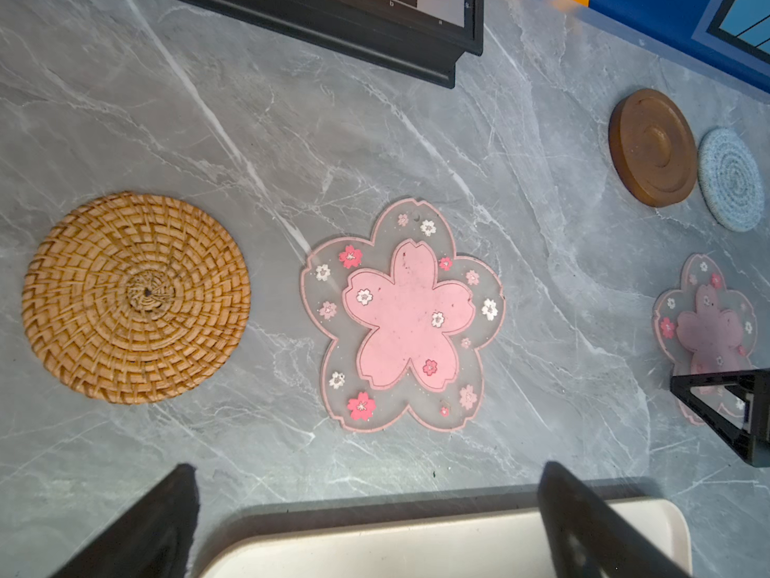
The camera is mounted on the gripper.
- the tan rattan coaster at (136,288) distance (gripper tips) (metres): 0.168
